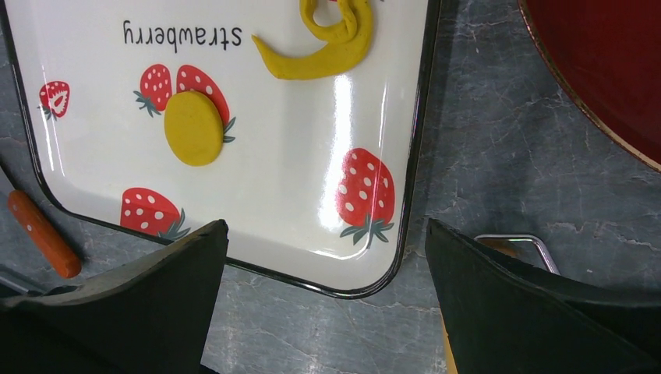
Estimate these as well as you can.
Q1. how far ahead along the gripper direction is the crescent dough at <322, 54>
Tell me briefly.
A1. It's 10.3 centimetres.

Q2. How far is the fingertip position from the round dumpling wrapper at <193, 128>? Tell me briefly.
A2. I'd put it at 14.8 centimetres.

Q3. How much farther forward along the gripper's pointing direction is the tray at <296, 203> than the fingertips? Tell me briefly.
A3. That'd be 5.9 centimetres.

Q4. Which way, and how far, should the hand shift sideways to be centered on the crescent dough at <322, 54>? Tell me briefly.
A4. 0.3 centimetres left, more or less.

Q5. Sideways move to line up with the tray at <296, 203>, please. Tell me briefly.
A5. That's 2.1 centimetres left.

